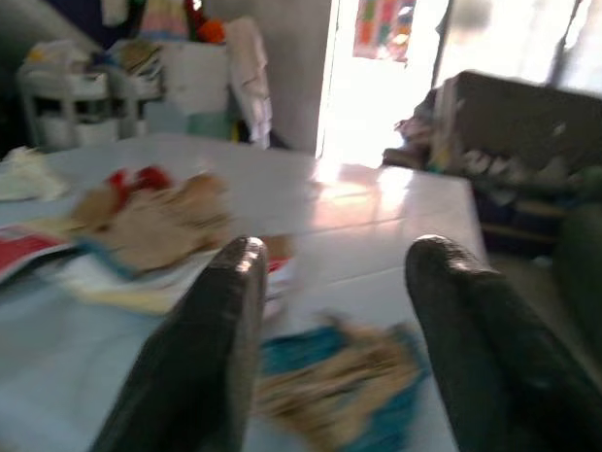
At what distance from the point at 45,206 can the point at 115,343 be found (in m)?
0.310

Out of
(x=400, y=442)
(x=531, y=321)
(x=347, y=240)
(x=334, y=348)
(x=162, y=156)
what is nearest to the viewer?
(x=531, y=321)

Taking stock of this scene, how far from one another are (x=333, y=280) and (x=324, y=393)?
0.173 meters

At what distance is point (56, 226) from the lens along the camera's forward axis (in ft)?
1.342

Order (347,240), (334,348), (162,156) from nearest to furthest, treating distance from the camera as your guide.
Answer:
(334,348) → (347,240) → (162,156)

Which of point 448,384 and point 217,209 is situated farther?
point 217,209

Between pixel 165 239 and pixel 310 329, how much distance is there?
0.162 metres

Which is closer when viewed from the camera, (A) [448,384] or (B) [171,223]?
(A) [448,384]

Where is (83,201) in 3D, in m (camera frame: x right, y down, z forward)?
(-0.265, -0.029, 0.478)

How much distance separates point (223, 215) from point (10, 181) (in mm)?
322

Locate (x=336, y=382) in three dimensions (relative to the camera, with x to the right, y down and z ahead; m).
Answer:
(0.020, 0.088, 0.222)

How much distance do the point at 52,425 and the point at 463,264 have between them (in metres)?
0.237

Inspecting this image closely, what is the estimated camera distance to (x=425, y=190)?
76.4cm

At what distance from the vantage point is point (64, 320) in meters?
0.295

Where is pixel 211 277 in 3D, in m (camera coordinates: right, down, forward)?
(-0.017, 0.010, 0.074)

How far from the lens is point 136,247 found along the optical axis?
0.358 m

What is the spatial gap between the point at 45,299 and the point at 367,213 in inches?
16.46

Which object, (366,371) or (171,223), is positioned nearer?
(366,371)

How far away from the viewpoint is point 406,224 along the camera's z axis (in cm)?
56.4

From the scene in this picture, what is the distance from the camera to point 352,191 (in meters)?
0.693

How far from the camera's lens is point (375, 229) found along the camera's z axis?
531 millimetres

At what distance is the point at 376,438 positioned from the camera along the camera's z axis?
19.3cm

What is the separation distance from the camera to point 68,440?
0.679 feet
